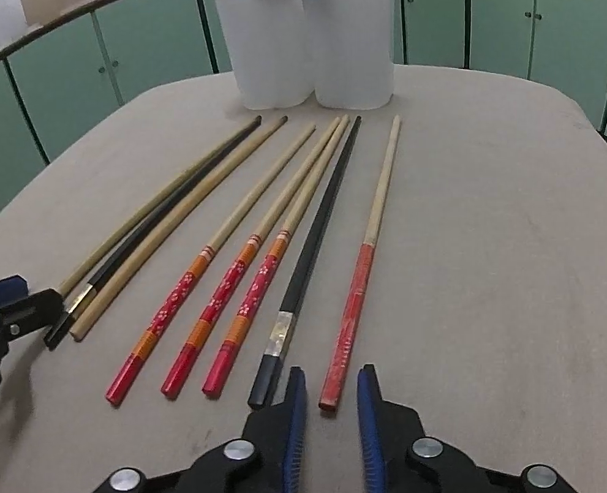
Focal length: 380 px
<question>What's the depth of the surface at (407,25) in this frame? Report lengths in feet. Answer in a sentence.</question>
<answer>Along the camera's viewing axis, the surface at (407,25) is 5.3 ft out.</answer>
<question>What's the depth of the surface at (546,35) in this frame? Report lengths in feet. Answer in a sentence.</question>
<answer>The estimated depth of the surface at (546,35) from the camera is 4.1 ft.</answer>
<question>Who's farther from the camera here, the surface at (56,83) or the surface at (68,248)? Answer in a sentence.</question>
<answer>Between the surface at (56,83) and the surface at (68,248), the more distant from the lens is the surface at (56,83).</answer>
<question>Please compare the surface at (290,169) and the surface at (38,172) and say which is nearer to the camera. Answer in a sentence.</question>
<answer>In this photo, of the surface at (290,169) and the surface at (38,172), the one closer to the camera is the surface at (290,169).</answer>
